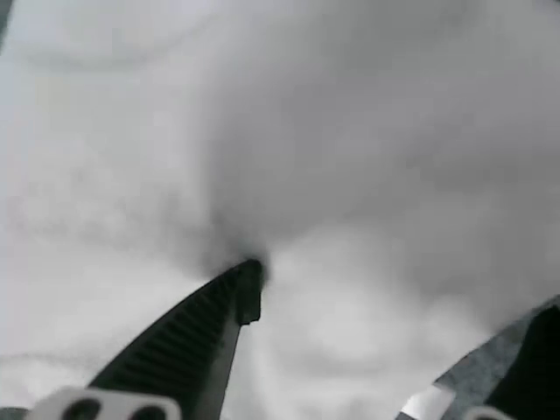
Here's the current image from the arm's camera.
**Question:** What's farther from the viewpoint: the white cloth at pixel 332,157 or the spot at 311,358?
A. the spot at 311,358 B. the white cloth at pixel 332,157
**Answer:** A. the spot at 311,358

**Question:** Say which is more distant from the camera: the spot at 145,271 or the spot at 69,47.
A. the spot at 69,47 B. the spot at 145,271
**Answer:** B. the spot at 145,271

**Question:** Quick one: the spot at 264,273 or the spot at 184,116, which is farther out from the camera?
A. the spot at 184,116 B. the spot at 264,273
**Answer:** B. the spot at 264,273

